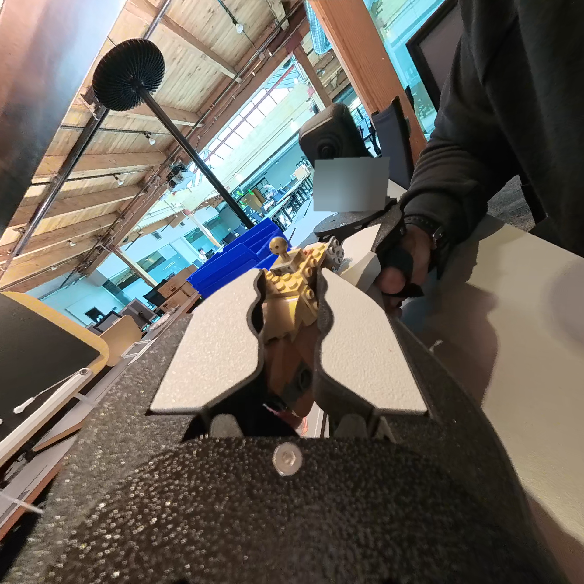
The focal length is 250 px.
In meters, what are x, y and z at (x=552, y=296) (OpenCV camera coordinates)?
(0.200, 0.004, 0.189)

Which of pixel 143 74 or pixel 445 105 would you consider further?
pixel 143 74

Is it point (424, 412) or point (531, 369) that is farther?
point (531, 369)

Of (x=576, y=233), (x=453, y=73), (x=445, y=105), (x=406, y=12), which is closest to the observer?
(x=576, y=233)

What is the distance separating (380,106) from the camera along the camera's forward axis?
1322mm

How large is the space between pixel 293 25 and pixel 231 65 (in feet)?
4.31

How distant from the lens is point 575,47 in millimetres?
142

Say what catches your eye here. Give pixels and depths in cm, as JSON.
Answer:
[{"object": "tan model", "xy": [290, 284], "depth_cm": 12.7}]

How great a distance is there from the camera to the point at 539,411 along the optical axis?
14.4 centimetres

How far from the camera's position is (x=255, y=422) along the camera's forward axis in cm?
10.8

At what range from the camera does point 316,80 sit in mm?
4886

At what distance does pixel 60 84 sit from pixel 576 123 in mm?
2924

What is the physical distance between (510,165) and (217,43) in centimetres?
562.9

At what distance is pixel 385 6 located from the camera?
12.762 feet

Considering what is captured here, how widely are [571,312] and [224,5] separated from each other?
17.455 feet

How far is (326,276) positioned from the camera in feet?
0.39

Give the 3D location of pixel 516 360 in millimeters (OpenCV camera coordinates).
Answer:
(157, 48, 171)

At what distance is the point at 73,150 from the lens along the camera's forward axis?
344.3cm
